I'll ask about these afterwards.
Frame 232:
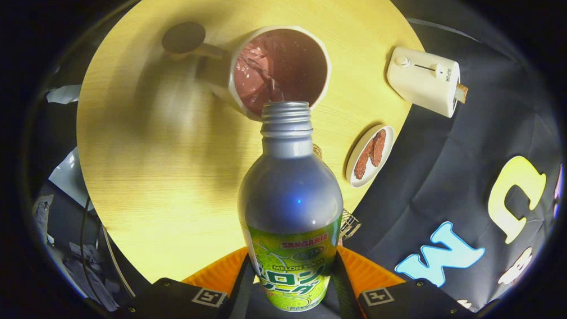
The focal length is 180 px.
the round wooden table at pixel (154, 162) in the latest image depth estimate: 19 cm
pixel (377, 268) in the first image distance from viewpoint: 9 cm
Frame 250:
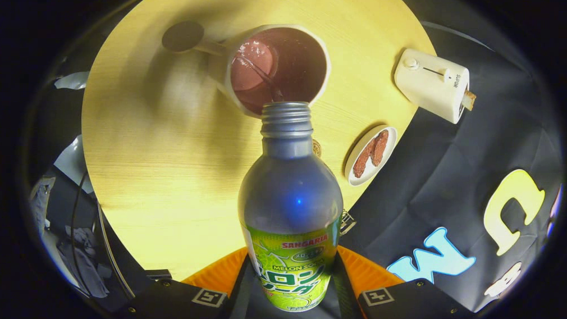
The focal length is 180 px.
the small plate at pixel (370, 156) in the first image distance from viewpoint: 47 cm
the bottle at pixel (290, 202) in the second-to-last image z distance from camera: 8 cm
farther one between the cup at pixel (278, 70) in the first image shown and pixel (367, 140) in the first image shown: Pixel (367, 140) in the first image shown
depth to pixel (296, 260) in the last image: 9 cm
